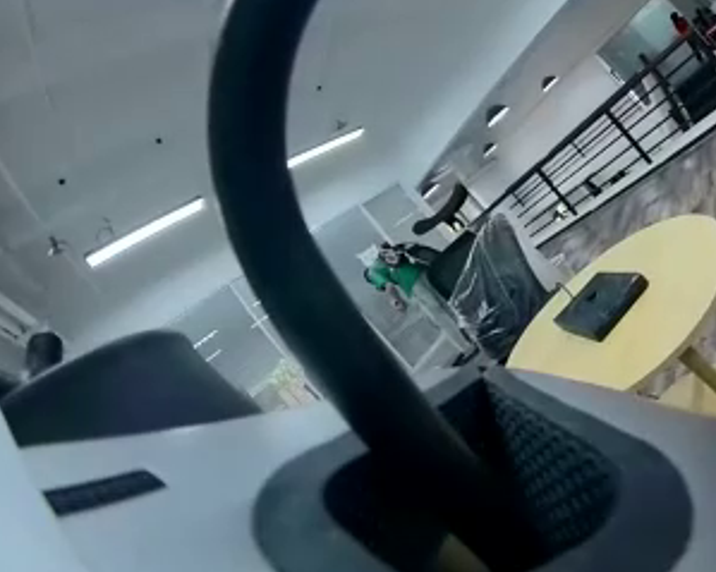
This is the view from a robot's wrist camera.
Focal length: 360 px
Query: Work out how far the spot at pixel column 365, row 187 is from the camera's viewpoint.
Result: About 5906 millimetres.
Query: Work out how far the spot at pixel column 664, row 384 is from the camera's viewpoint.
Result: About 1170 millimetres.
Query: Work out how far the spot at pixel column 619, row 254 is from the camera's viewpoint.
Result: About 792 millimetres.
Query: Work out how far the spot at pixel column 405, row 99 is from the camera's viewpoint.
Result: About 5010 millimetres.
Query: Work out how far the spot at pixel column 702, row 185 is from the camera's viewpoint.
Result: About 1807 millimetres.
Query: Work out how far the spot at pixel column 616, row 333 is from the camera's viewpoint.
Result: About 567 millimetres.
